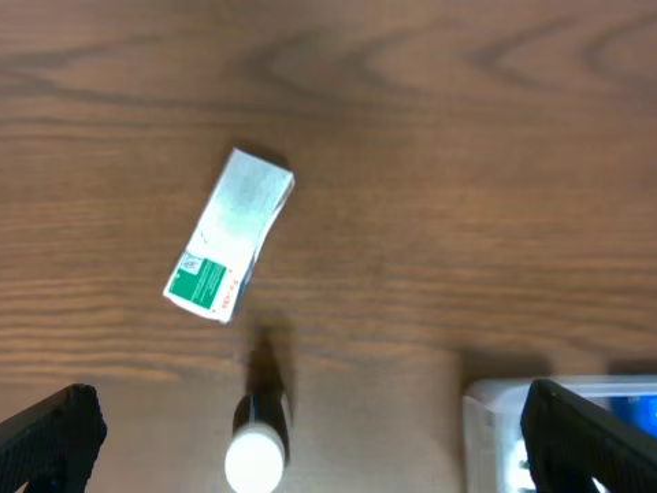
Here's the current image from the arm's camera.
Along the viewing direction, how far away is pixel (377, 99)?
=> 14.9 inches
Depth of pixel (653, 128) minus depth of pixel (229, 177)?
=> 2.5 inches
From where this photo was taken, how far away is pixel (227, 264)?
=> 12.4 inches
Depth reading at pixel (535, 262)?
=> 14.4 inches
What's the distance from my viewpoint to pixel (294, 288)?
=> 13.7 inches
